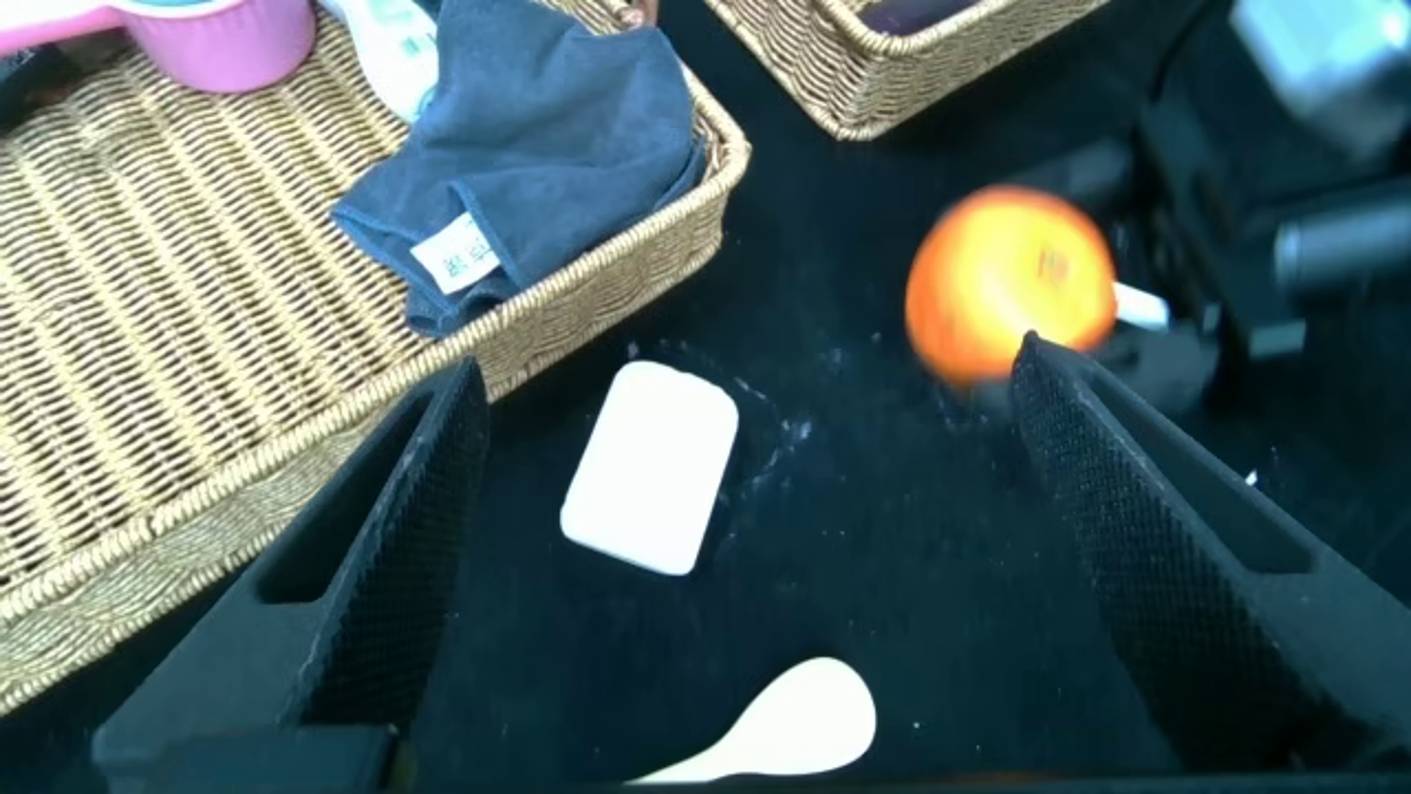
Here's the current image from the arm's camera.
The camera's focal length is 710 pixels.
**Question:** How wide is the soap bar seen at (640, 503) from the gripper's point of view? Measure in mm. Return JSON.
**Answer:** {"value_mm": 57}

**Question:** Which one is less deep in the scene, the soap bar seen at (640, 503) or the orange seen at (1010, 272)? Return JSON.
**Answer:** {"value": "orange"}

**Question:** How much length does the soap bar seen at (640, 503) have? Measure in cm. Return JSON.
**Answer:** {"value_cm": 8.5}

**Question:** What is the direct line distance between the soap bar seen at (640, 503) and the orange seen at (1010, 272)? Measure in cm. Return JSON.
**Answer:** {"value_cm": 16.7}

